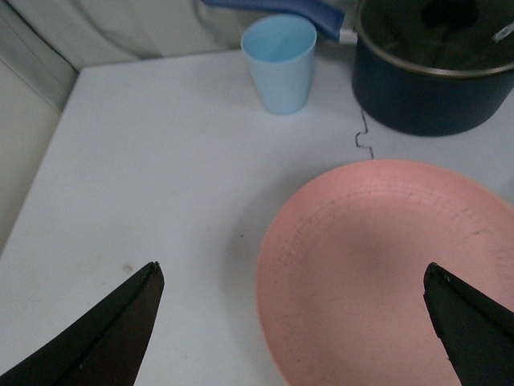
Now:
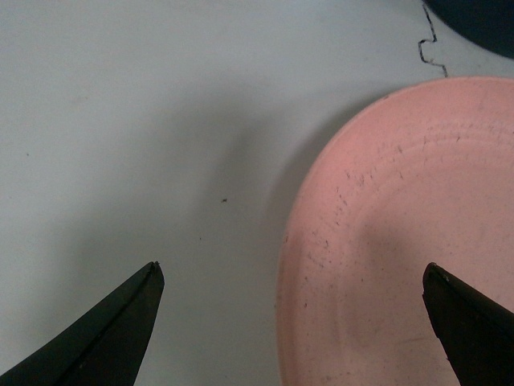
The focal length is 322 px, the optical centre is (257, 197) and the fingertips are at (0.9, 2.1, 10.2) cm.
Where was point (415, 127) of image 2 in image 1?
[341, 189]
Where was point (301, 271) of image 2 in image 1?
[273, 266]
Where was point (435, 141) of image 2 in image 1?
[355, 195]
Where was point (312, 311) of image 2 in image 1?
[279, 285]
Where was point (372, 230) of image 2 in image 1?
[315, 246]
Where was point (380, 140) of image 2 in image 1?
[319, 198]
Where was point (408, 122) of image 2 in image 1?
[336, 187]
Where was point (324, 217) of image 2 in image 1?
[287, 240]
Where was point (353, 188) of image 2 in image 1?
[305, 225]
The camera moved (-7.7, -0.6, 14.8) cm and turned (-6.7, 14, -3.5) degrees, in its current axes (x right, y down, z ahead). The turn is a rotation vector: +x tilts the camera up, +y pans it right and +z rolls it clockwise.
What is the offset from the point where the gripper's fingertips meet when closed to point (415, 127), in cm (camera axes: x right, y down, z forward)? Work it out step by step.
Match in image 1: (341, 189)
Lens distortion: small
Corrected for the turn = (341, 189) rotated by (6.7, -14, 3.5) degrees = (262, 154)
Shift in x = 262 - 415 = -153 px
Pixels from centre = 262 - 257 = 5 px
Depth = (focal length × move right - pixels from centre × move ahead) / shift = (322 × (-7.7) - 5 × 14.8) / (-153) = (-2479.4 - 74) / (-153) = -2553.4 / (-153) = 16.7 cm
Right of the camera = (x - centre x) × depth / focal length = (415 - 257) × 16.7 / 322 = 8.2 cm
Down from the camera = (y - centre y) × depth / focal length = (127 - 197) × 16.7 / 322 = -3.6 cm
Offset = (right, down, depth) - fingertips = (8.2, -3.6, 16.7) - (0.9, 2.1, 10.2) = (7.3, -5.7, 6.5) cm
Between the fingers? no
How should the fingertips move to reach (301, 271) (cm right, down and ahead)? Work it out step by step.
Match in image 1: (273, 266)
Lens distortion: small
Corrected for the turn = (273, 266) rotated by (6.7, -14, 3.5) degrees = (191, 227)
Shift in x = 191 - 301 = -110 px
Pixels from centre = 191 - 257 = -66 px
Depth = (focal length × move right - pixels from centre × move ahead) / shift = (322 × (-7.7) - (-66) × 14.8) / (-110) = (-2479.4 - (-976.8)) / (-110) = -1502.6 / (-110) = 13.7 cm
Right of the camera = (x - centre x) × depth / focal length = (301 - 257) × 13.7 / 322 = 1.9 cm
Down from the camera = (y - centre y) × depth / focal length = (271 - 197) × 13.7 / 322 = 3.1 cm
Offset = (right, down, depth) - fingertips = (1.9, 3.1, 13.7) - (0.9, 2.1, 10.2) = (1.0, 1.0, 3.5) cm
Between the fingers? no
